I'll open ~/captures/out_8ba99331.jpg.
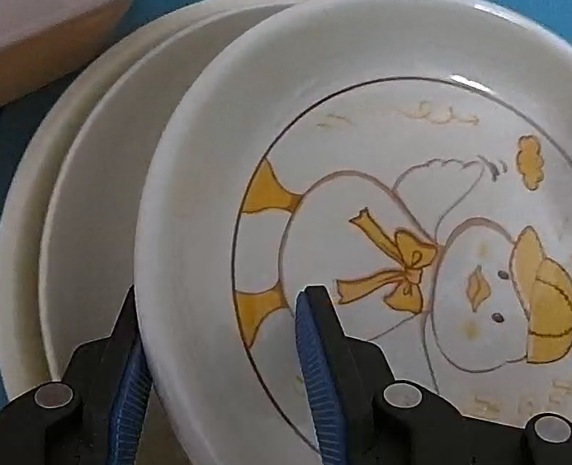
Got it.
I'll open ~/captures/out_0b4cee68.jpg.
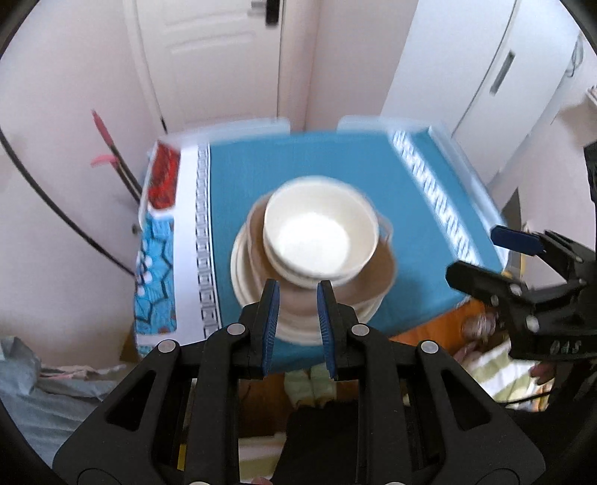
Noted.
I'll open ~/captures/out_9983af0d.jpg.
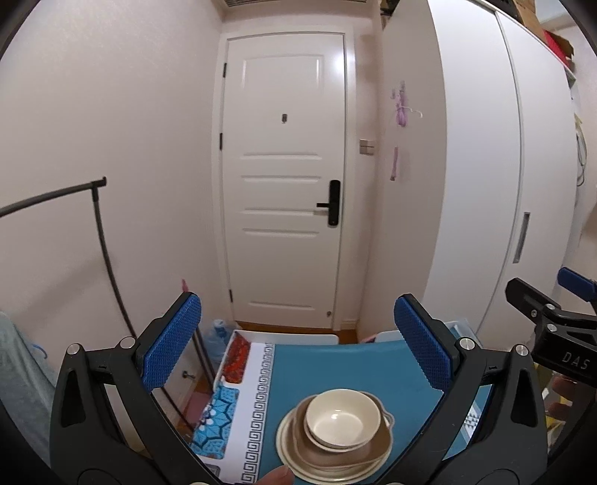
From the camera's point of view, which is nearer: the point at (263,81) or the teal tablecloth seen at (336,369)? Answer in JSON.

{"value": "teal tablecloth seen at (336,369)"}

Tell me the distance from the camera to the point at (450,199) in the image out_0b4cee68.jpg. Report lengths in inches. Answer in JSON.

{"value_in": 15.9}

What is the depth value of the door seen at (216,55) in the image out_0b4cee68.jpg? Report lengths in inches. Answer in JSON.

{"value_in": 31.2}

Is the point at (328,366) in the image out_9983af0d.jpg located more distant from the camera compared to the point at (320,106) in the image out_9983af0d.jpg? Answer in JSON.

{"value": false}

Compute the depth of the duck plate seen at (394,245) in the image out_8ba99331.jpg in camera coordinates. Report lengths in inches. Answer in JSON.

{"value_in": 6.2}

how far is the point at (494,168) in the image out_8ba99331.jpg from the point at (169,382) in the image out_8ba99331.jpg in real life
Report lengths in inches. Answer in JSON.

{"value_in": 5.2}

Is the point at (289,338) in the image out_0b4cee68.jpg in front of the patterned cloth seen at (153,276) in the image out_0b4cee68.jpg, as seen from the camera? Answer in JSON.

{"value": true}

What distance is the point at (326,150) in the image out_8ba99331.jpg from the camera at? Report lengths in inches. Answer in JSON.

{"value_in": 6.0}

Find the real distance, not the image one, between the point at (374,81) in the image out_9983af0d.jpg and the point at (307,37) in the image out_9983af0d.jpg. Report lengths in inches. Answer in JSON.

{"value_in": 18.7}

